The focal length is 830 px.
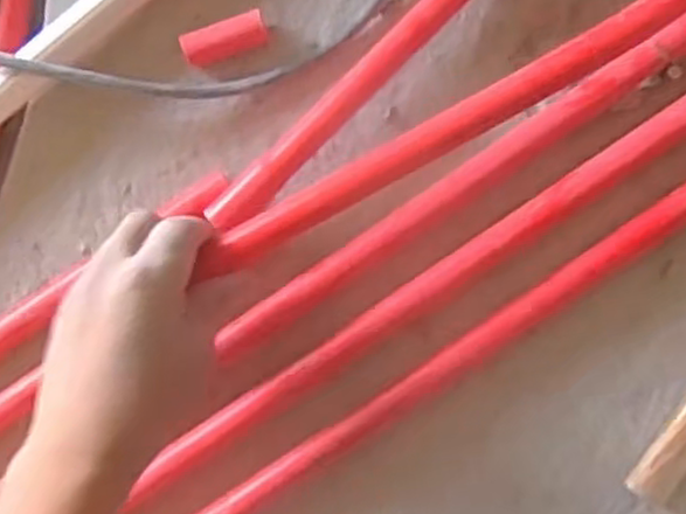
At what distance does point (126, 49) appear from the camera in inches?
19.83

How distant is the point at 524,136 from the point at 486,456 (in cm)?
19.9

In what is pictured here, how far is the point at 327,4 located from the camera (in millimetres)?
508

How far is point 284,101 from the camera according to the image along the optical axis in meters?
0.514

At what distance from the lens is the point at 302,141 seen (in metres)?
0.488

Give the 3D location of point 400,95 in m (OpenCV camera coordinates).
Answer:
(0.035, -0.101, 0.513)

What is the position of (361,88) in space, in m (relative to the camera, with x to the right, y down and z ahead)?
(0.010, -0.100, 0.485)

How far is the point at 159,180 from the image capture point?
1.711ft

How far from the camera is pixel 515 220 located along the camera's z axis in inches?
19.86

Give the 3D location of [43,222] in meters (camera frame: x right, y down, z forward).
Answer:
(-0.192, -0.023, 0.527)

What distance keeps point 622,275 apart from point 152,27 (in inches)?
12.77

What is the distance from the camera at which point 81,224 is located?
1.731 ft

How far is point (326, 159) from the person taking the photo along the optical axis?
1.702 feet

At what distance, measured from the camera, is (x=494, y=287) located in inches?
20.17
